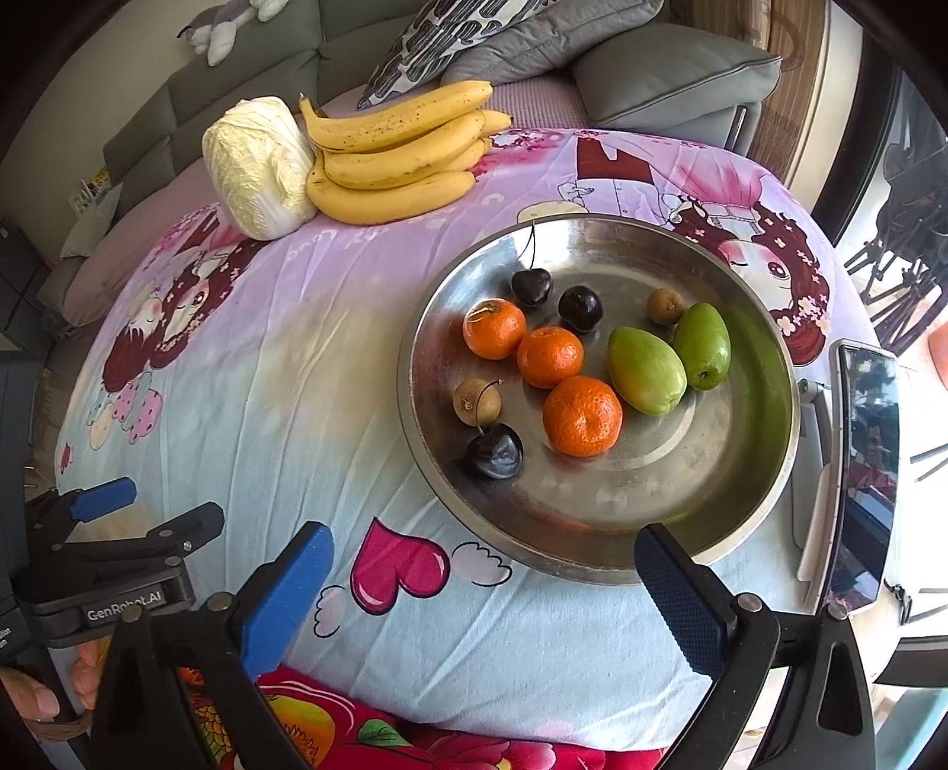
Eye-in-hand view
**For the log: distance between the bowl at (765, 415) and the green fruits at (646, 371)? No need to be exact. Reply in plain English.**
9 cm

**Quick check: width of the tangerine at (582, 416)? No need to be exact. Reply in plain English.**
That'd be about 4 cm.

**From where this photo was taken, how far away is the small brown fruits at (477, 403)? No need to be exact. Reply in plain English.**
Its depth is about 19 cm.

